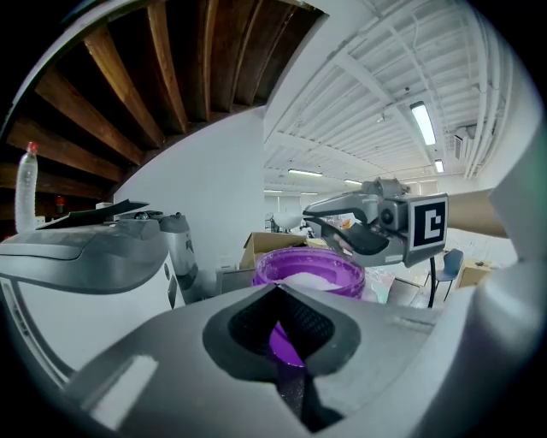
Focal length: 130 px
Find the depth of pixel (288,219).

About 18.7cm.

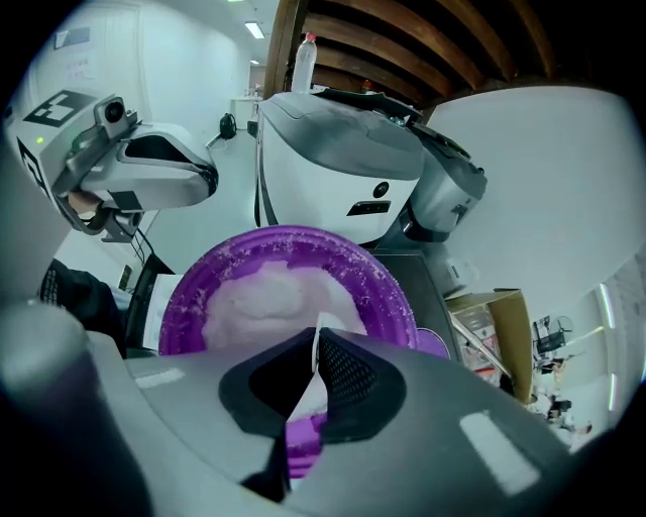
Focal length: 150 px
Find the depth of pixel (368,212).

About 43.4cm.

